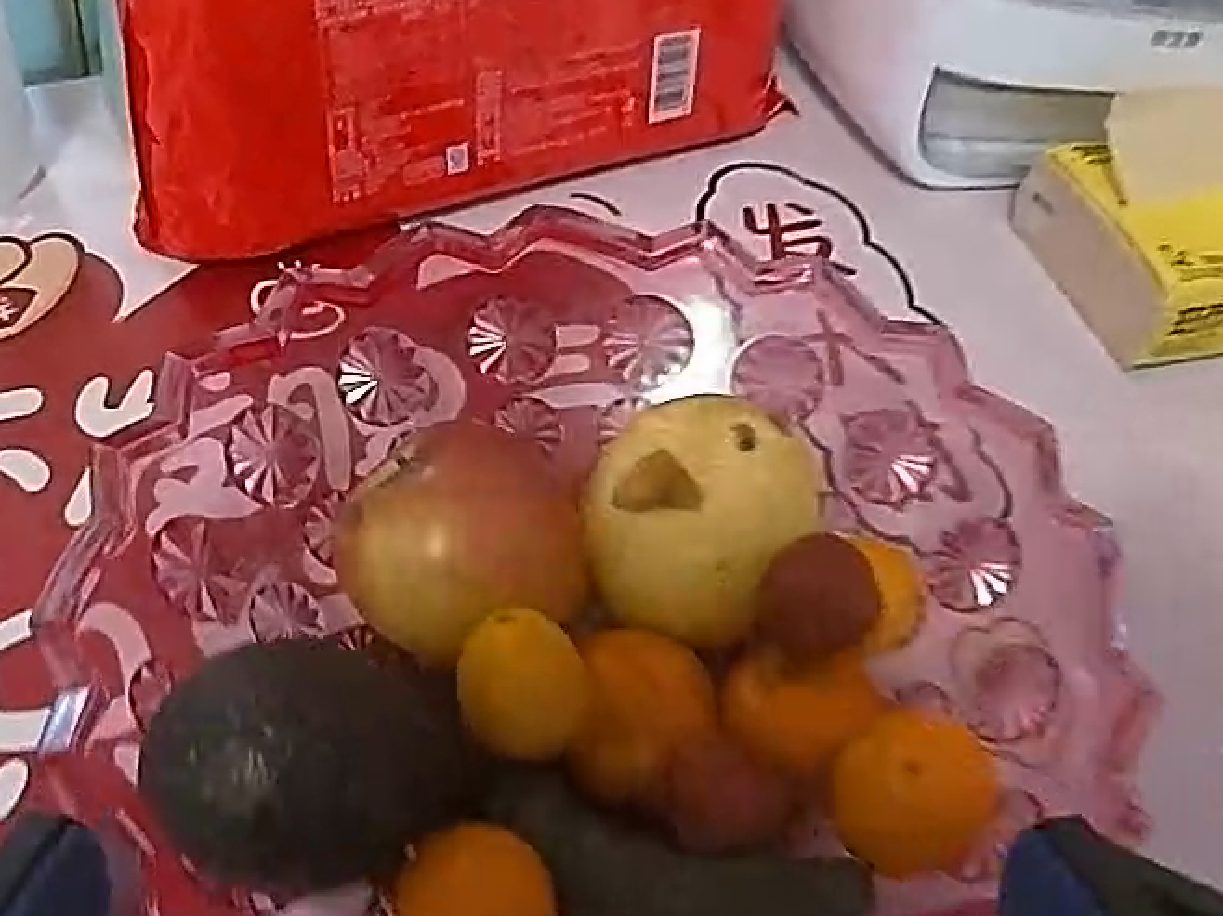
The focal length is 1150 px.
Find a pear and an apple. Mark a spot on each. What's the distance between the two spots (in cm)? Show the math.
Pear: pixel (707, 510), depth: about 29.3 cm
Apple: pixel (465, 537), depth: about 28.1 cm
Gap in the image plane: about 6.2 cm
Depth gap = 29.3 - 28.1 = 1.2 cm
Total distance = sqrt(gap in the image plane^2 + depth gap^2) = sqrt(6.2^2 + 1.2^2) = 6.3 cm
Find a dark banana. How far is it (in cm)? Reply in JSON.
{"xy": [679, 909], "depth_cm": 24.3}
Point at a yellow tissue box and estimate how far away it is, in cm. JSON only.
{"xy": [1199, 240], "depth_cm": 40.5}
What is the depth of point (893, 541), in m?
0.327
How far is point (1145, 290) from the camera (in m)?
0.405
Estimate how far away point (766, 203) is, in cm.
47.5
